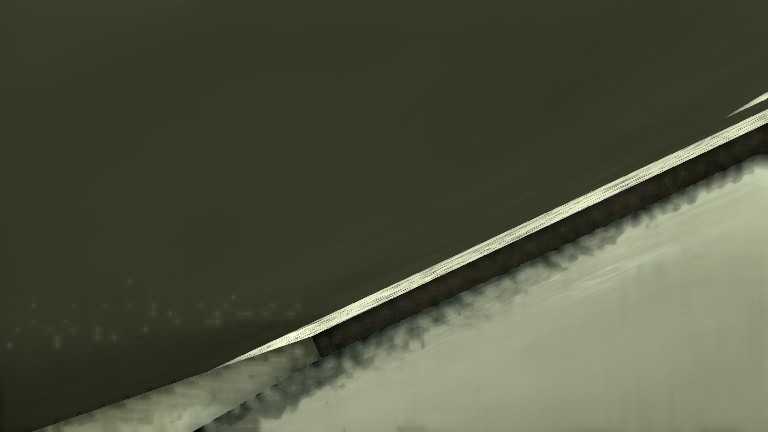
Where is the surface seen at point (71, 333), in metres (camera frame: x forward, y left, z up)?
(0.253, 0.153, -0.057)

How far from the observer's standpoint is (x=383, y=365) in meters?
0.52

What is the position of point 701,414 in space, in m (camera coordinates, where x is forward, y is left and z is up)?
(0.102, -0.063, -0.039)

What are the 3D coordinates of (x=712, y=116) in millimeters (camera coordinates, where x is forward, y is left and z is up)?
(700, -444, 135)

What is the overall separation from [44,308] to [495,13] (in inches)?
7.51

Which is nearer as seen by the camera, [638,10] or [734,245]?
[638,10]

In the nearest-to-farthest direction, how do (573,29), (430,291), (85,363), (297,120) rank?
(297,120), (573,29), (85,363), (430,291)

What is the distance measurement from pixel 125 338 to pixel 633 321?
294 millimetres

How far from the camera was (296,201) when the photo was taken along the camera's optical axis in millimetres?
210

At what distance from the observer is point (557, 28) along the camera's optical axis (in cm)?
15.9

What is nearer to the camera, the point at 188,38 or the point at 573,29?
the point at 188,38

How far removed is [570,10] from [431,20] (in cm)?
5.4

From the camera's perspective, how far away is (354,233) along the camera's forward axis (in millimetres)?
338

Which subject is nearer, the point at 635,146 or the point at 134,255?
the point at 134,255

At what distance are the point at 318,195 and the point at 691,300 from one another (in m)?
0.15

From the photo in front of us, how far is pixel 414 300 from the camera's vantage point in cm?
219.5

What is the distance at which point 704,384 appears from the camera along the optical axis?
0.380ft

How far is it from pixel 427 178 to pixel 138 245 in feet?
0.49

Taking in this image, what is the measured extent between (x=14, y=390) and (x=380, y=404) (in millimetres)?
237

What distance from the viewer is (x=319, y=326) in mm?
1582

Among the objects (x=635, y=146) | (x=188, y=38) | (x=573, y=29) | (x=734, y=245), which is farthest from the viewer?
(x=635, y=146)

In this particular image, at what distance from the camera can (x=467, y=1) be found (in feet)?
0.39

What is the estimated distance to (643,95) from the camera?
1.077 ft
